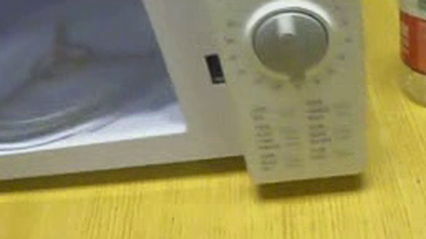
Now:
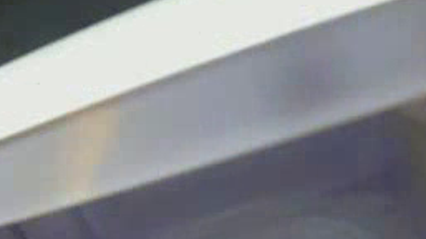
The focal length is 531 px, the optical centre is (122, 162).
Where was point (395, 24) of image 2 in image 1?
out of view
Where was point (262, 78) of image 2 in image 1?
out of view
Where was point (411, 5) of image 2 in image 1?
out of view
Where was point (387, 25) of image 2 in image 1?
out of view
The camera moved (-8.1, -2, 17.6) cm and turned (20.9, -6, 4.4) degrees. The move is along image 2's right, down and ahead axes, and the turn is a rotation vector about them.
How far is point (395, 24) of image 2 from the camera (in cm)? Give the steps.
Same point in image 1: out of view, so can't triangulate
Depth by eye ~ 10.5 cm
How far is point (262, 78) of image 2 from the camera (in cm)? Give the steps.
Same point in image 1: out of view, so can't triangulate
Depth by eye ~ 12.1 cm
